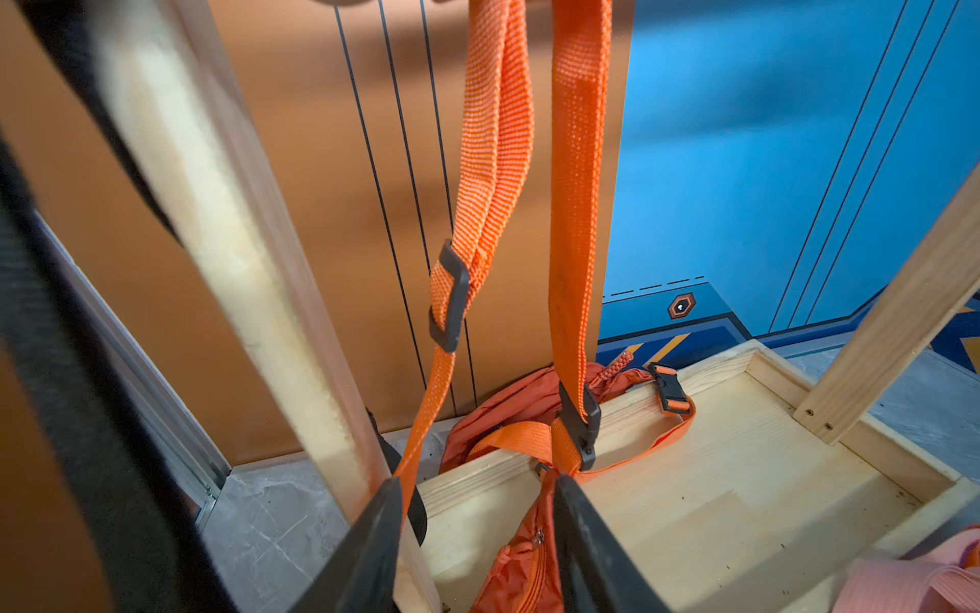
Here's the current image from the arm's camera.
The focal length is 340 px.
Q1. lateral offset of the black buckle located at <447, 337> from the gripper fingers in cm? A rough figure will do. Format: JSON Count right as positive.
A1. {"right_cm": -1}

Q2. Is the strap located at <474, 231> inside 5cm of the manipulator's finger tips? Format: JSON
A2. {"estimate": false}

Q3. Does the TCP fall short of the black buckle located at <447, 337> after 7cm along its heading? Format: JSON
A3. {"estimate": false}

